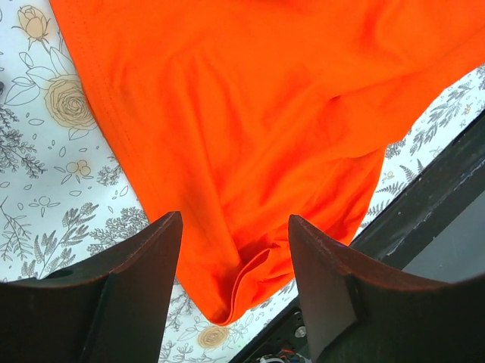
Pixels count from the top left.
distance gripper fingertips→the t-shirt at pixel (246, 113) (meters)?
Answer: Close to 0.148 meters.
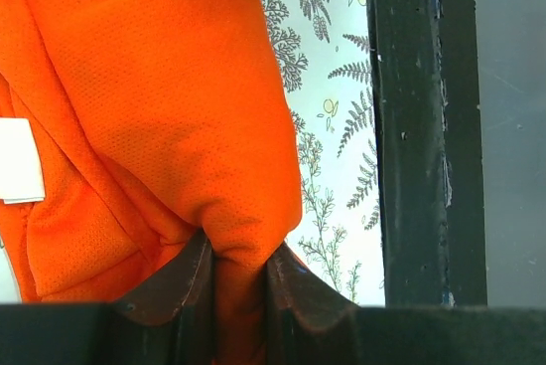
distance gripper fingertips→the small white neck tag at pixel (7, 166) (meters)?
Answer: Close to 0.081 meters.
